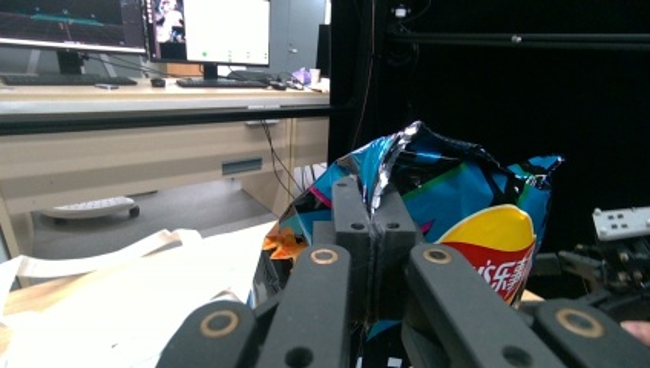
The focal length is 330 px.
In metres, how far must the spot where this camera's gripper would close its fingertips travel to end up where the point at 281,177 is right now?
1.700

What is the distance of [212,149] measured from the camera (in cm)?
151.3

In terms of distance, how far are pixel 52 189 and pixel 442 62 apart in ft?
5.196

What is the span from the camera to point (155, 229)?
1676 mm

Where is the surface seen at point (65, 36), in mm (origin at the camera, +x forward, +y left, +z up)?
(1348, 1060, 604)

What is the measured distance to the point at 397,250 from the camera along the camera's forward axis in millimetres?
82

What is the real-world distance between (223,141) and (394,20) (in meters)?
0.939

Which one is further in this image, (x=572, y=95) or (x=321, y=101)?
(x=321, y=101)

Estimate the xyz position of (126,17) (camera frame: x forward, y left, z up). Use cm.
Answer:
(144.1, 86.5, 72.6)

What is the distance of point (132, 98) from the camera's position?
1194mm

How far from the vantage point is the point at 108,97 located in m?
1.160

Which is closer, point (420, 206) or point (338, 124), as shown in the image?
point (420, 206)

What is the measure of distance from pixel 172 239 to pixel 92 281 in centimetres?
11.8

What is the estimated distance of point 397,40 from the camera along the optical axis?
1451mm

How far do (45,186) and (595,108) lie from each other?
186.2 cm

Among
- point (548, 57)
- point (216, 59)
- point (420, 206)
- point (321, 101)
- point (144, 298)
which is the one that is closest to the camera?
point (420, 206)

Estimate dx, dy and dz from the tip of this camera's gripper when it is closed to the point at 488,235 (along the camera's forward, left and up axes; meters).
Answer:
(0.017, -0.053, -0.014)

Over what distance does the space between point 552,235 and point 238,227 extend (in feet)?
4.589

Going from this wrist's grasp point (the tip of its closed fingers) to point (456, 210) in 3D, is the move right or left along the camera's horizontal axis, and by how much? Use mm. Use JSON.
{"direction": "right", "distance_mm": 40}

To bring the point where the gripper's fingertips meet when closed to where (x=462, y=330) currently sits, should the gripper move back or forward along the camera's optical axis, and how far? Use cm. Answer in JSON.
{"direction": "back", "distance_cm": 6.0}

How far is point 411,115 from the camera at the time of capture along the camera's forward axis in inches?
60.99

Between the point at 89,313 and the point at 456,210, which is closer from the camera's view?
the point at 456,210

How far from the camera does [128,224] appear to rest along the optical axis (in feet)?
5.566

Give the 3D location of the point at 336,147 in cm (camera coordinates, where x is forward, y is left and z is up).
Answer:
(166.0, -6.3, 17.6)

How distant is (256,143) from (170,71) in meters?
0.625

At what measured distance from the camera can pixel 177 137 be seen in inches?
55.29

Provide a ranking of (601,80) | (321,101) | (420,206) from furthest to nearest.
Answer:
(321,101) → (601,80) → (420,206)
